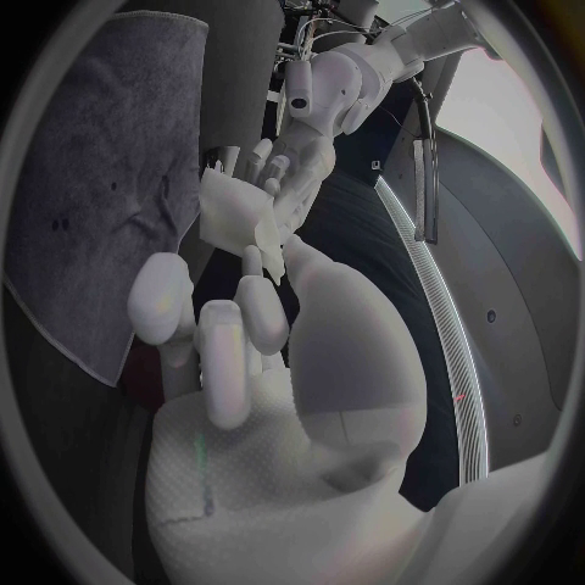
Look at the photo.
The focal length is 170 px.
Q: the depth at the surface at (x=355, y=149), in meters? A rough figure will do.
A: 1.93
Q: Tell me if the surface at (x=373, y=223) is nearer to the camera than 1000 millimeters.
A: no
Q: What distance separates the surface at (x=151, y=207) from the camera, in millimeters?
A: 167
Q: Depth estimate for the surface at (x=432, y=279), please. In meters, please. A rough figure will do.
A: 1.10
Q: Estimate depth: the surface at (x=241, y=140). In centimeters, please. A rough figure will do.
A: 40
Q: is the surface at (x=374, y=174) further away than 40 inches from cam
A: yes
